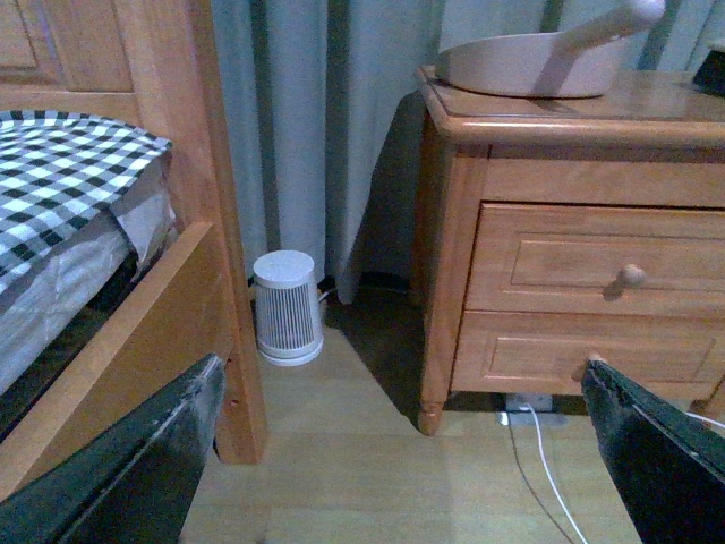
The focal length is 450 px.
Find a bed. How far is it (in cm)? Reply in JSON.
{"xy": [68, 204], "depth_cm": 28.2}
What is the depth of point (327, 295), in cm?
102.0
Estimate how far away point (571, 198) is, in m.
0.48
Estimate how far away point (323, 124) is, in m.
0.82
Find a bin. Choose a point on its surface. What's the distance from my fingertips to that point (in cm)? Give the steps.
Where the fingertips would meet: at (401, 373), depth: about 10.2 cm
Bin: at (286, 307), depth: about 82.7 cm
Ahead = object depth - fingertip depth = 82.7 - 10.2 = 72.5 cm
Right of the fingertips: about -14.8 cm
Down from the fingertips: about 3.3 cm
Distance = sqrt(ahead^2 + right^2 + down^2) = sqrt(72.5^2 + (-14.8)^2 + 3.3^2) = 74.1 cm
